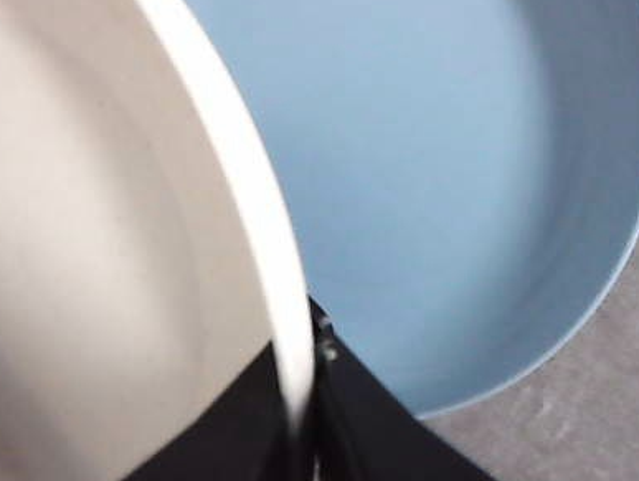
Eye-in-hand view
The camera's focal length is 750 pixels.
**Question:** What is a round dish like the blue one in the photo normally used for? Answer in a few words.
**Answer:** holding or serving food

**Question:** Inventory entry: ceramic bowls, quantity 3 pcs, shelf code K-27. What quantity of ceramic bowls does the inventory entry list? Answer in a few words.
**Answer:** 3 pcs

**Question:** For point (246, 210) and point (491, 285), which is farther from the camera?
**Answer:** point (491, 285)

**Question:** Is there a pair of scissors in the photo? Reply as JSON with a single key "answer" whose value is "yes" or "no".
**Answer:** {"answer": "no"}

**Question:** Camera-to-point (520, 194) range (inches)?
**Answer:** 9.2 inches

**Question:** Need depth of the spot at (14, 187) from the camera. (Unit: inches)
**Answer:** 6.5 inches

**Question:** The blue plate at (458, 123) — depth (inches)?
**Answer:** 9.6 inches

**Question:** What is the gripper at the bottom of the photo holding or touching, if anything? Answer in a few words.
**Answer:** the rim of a pale dish

